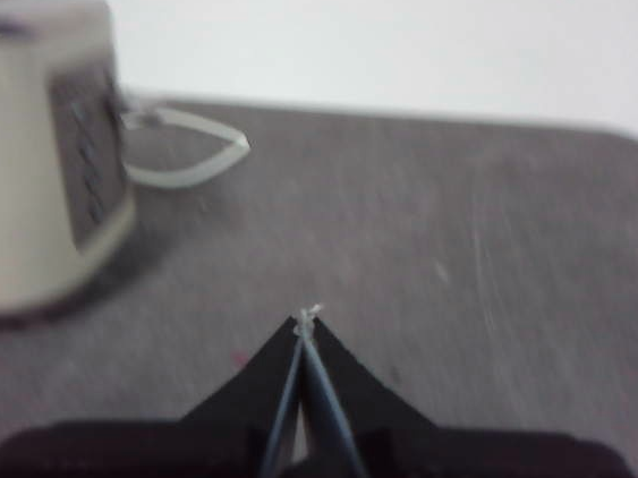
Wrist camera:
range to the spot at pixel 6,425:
25.0cm.
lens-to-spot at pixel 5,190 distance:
25.6cm.
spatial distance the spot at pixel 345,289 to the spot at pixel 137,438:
31.6cm.
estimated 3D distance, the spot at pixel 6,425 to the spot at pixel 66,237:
10.2cm.
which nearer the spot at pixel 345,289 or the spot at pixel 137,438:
The spot at pixel 137,438.
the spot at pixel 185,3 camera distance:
68.1cm.
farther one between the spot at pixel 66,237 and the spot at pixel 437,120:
The spot at pixel 437,120.
